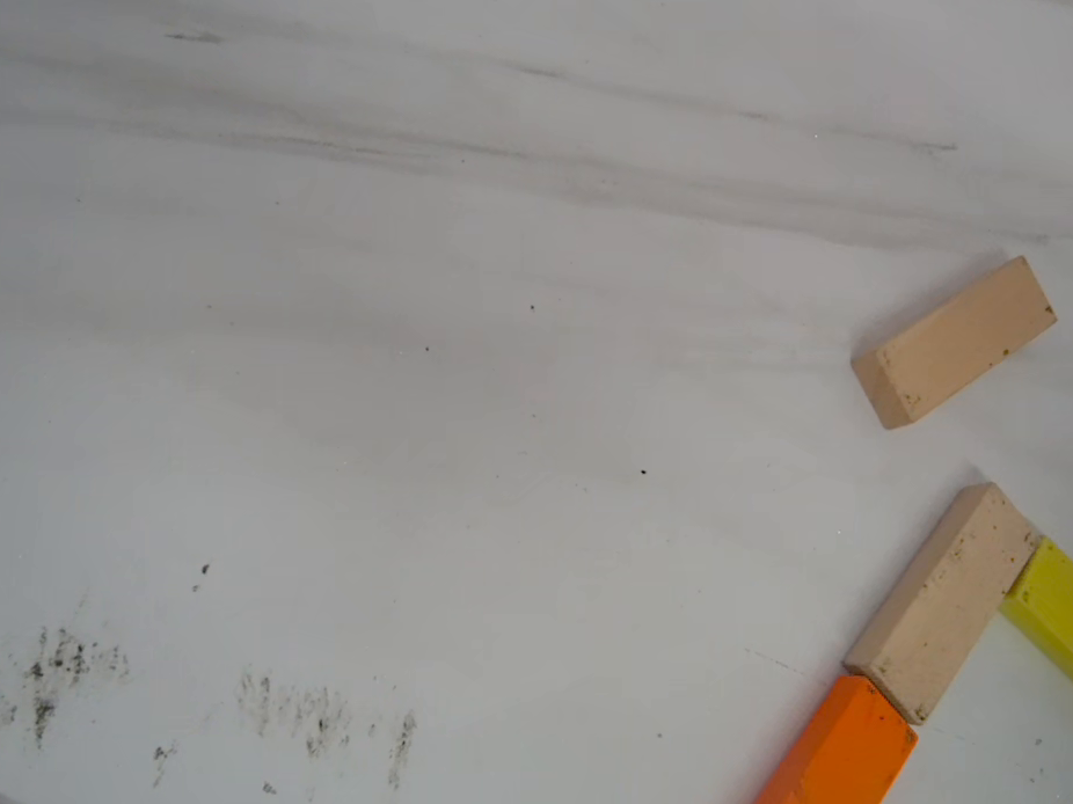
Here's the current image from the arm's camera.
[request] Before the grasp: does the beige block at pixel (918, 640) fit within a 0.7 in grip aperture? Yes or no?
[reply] no
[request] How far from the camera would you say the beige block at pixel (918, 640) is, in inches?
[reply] 10.7 in
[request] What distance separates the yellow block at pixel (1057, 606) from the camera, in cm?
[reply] 29.1 cm
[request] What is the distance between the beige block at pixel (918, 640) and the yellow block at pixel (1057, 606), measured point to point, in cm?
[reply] 6.6 cm
